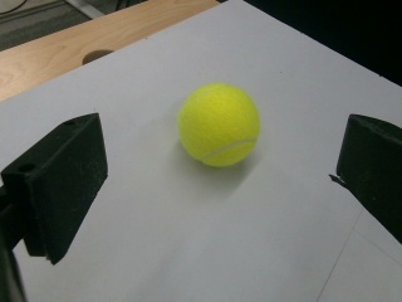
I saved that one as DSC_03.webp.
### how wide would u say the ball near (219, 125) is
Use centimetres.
6.2 centimetres

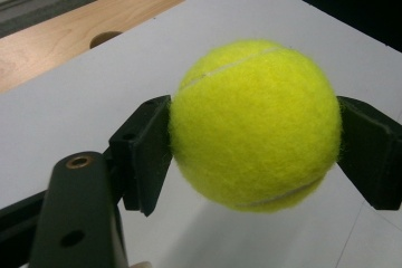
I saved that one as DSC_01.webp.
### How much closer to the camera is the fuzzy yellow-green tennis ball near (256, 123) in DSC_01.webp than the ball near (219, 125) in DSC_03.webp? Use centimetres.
11.1 centimetres

